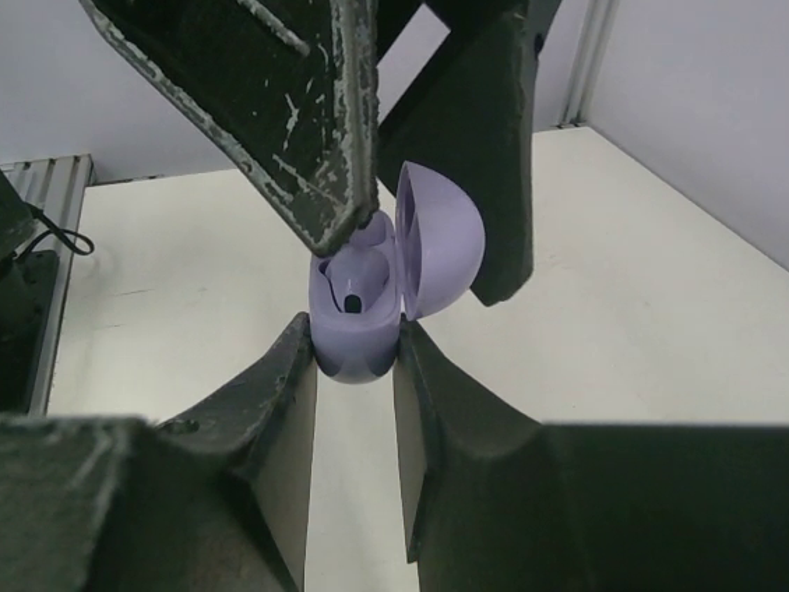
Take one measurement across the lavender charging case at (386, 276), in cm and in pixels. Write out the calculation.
Physical span: about 4.8 cm
Endpoints: (315, 351), (465, 195)
Apparent span = sqrt((465 - 315)^2 + (351 - 195)^2) = 216 px
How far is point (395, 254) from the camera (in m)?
0.12
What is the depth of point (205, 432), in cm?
7.1
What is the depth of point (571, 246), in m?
0.58
